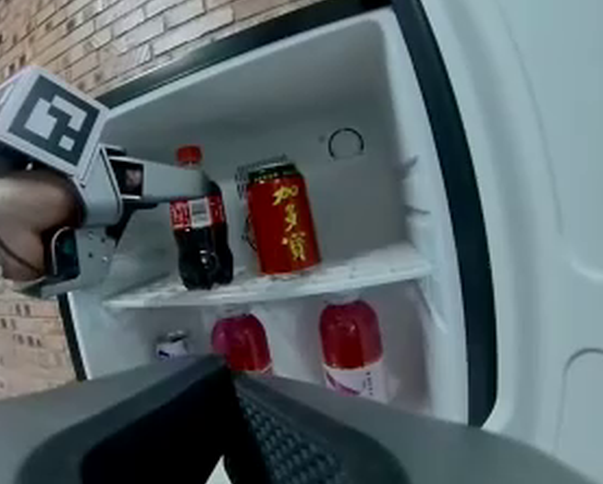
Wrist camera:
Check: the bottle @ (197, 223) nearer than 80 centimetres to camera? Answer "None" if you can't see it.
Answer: Yes.
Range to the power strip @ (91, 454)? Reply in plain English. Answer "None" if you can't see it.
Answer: None
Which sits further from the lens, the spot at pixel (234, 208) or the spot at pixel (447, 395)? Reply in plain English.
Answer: The spot at pixel (234, 208), it's more distant.
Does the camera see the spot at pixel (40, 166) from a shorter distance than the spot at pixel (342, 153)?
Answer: Yes.
